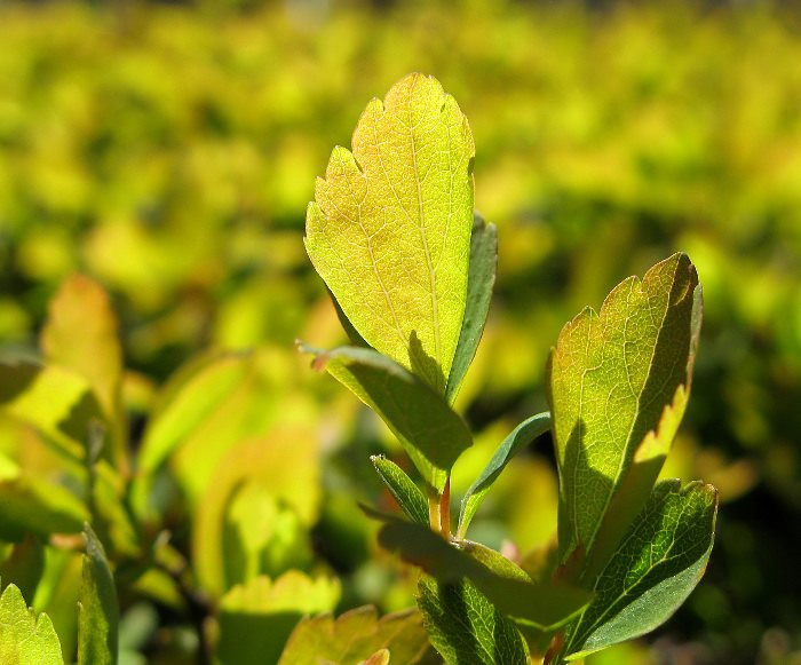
**Let me know the depth of the shadowed leaf at pixel (483,575). A rough figure will do.**
Around 13 cm

**How far from the oak-like leaf shape at pixel (399,227) is the shadowed leaf at pixel (483,575)? A rough figure will do.**
Around 4 cm

**What's the depth of the oak-like leaf shape at pixel (399,227) in this frame? A rough figure will do.**
Around 14 cm

**what depth is point (592,503) at
A rough figure will do.**
Around 14 cm

